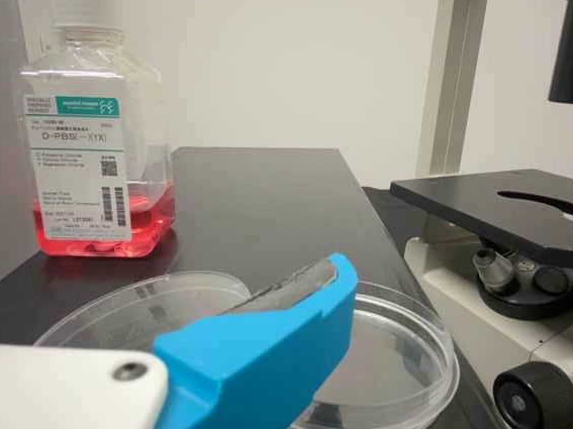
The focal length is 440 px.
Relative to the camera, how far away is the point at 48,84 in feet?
0.82

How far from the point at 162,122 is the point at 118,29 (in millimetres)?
65

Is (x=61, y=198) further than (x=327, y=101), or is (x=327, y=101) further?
(x=327, y=101)

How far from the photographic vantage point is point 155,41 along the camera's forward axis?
96.9 centimetres

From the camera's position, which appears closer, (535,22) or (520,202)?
(520,202)

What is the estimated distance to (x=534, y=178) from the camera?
417mm

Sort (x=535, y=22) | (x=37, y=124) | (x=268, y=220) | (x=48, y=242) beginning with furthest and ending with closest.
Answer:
1. (x=535, y=22)
2. (x=268, y=220)
3. (x=48, y=242)
4. (x=37, y=124)

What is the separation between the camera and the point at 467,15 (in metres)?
0.40

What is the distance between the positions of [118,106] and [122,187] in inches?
1.92

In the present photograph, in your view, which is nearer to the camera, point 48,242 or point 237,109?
point 48,242

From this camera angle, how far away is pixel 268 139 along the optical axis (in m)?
1.04

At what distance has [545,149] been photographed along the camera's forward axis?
1033 millimetres

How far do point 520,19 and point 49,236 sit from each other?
1030mm

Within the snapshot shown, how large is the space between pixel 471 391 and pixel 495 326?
0.18 m

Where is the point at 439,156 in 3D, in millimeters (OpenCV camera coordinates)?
(155, -59, 447)

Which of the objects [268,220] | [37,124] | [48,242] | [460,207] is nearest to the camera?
[37,124]

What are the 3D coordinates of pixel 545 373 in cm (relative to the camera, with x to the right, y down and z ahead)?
(16.8, 10.4, 28.8)

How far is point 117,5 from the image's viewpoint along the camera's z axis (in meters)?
0.26

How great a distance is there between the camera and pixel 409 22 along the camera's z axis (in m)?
0.97

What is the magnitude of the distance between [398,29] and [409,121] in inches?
8.04

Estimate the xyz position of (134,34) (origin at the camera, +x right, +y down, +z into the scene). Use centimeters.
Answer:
(-32.9, -39.1, 96.5)

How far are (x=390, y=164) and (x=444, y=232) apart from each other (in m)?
0.67

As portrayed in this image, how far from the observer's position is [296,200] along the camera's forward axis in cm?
42.2
